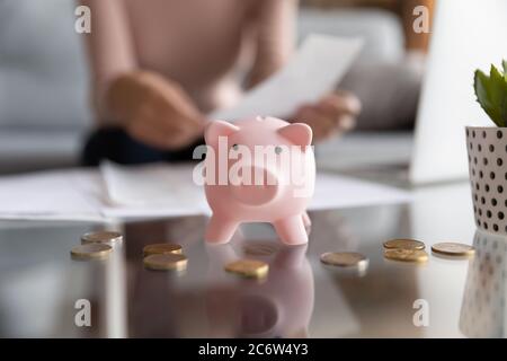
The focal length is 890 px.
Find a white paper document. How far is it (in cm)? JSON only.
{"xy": [298, 79], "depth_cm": 127.9}
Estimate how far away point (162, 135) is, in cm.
136.3
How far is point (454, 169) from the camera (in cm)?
127.3
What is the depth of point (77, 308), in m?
0.763
